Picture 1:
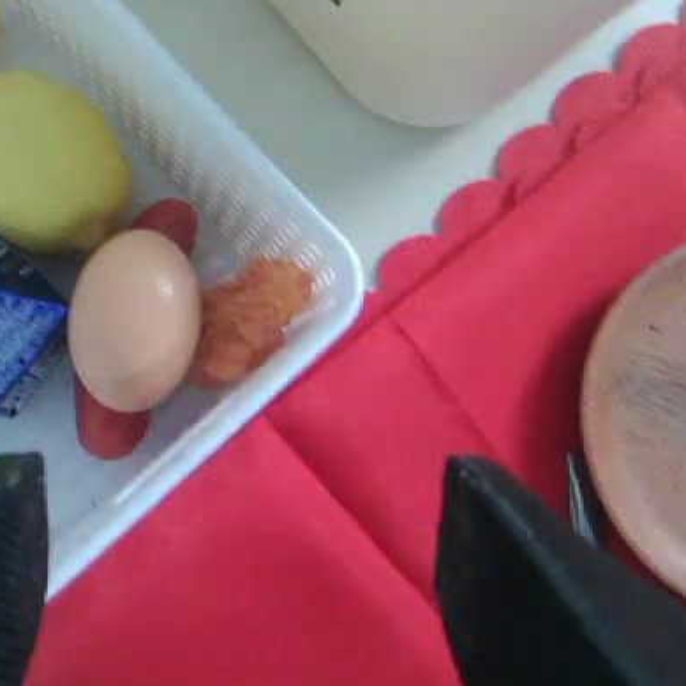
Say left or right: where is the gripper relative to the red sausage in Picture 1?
Right.
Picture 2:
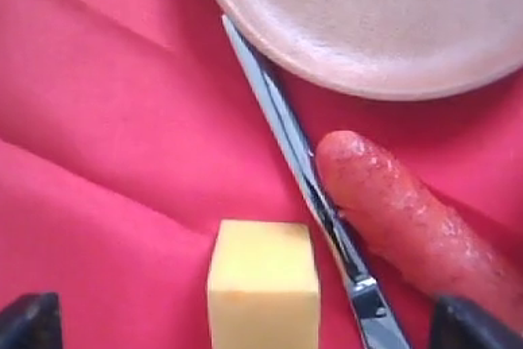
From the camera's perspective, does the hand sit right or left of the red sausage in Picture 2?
Left.
